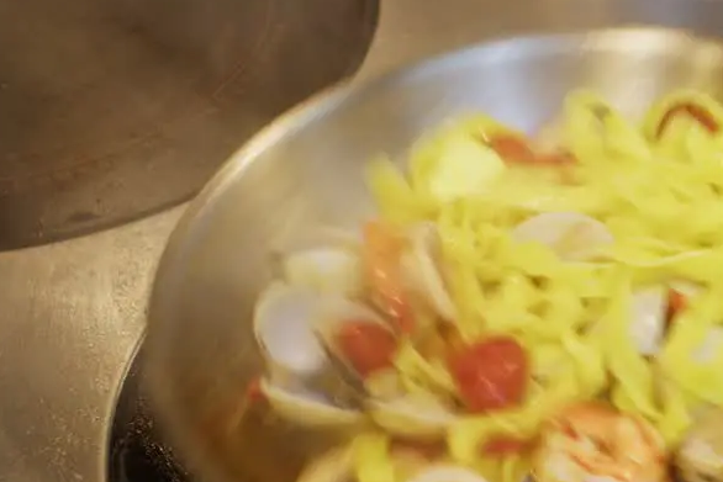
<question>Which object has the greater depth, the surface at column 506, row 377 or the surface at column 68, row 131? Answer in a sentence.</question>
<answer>In terms of distance to the camera, between the surface at column 506, row 377 and the surface at column 68, row 131 the larger belongs to the surface at column 68, row 131.</answer>
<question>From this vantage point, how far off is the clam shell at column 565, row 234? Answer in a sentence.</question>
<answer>The distance between the lens and the clam shell at column 565, row 234 is 68.3 centimeters.</answer>
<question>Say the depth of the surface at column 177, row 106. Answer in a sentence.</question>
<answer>The depth of the surface at column 177, row 106 is 76.9 centimeters.</answer>
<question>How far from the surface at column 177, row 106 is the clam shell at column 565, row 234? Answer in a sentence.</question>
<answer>The Euclidean distance from the clam shell at column 565, row 234 to the surface at column 177, row 106 measures 18.8 centimeters.</answer>
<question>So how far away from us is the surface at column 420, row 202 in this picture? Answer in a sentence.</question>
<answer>From where the picture was taken, the surface at column 420, row 202 is about 68.9 centimeters away.</answer>
